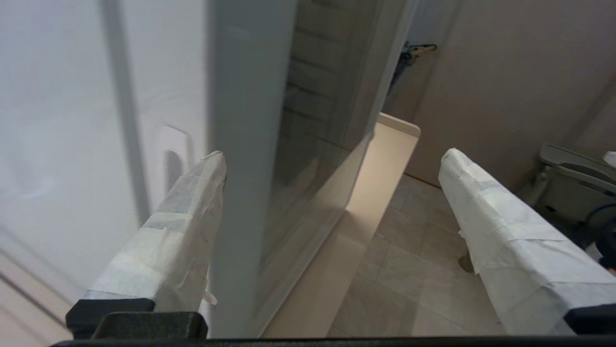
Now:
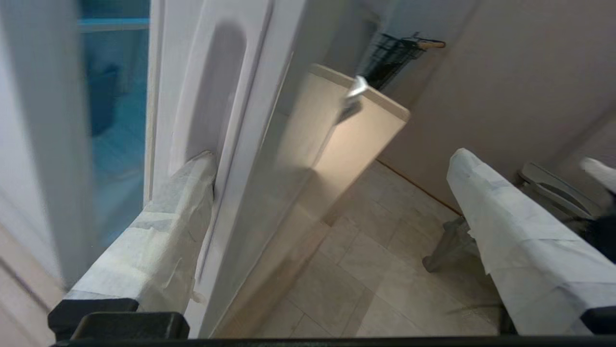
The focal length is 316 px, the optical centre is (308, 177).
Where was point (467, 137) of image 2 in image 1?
[477, 130]
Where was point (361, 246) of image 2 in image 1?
[394, 258]
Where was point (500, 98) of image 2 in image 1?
[502, 87]
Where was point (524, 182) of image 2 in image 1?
[546, 166]
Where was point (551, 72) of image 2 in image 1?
[548, 53]
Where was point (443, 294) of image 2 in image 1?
[487, 291]
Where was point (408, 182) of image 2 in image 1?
[427, 185]
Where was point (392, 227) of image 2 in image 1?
[421, 232]
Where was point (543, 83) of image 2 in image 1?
[542, 65]
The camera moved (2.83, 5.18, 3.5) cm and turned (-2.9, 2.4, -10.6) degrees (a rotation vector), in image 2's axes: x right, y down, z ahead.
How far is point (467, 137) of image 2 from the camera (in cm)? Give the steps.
Same point in image 1: (477, 130)
Lens distortion: small
Without the rotation = (477, 130) rotated by (2.9, -2.4, 10.6) degrees = (468, 145)
Disparity in y = 145 - 137 = 8 px, too small to triangulate
Estimated depth: about 207.1 cm
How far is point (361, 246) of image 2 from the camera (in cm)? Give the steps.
Same point in image 1: (394, 258)
Lens distortion: small
Without the rotation = (394, 258) rotated by (2.9, -2.4, 10.6) degrees = (365, 253)
Disparity in y = 253 - 246 = 7 px, too small to triangulate
Estimated depth: about 185.9 cm
